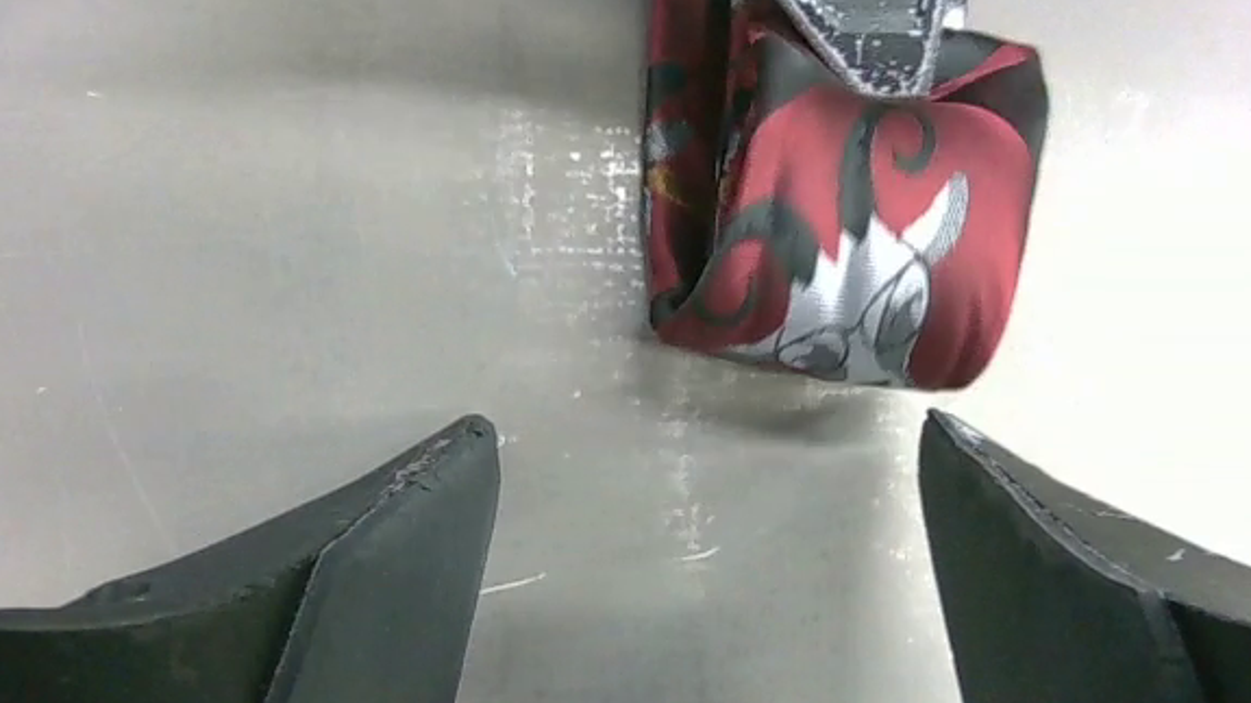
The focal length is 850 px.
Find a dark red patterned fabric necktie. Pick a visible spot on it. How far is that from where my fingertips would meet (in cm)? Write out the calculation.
Where the fingertips would meet: at (704, 437), depth ~ 14.9 cm
Dark red patterned fabric necktie: at (834, 233), depth ~ 12.5 cm
Ahead = object depth - fingertip depth = 12.5 - 14.9 = -2.4 cm
Right of the fingertips ~ 1.9 cm
Down from the fingertips ~ -3.3 cm
Total distance = sqrt(ahead**2 + right**2 + down**2) = sqrt((-2.4)**2 + 1.9**2 + (-3.3)**2) = 4.5 cm
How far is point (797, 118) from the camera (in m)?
0.126
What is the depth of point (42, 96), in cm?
14.8
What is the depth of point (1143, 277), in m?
0.176
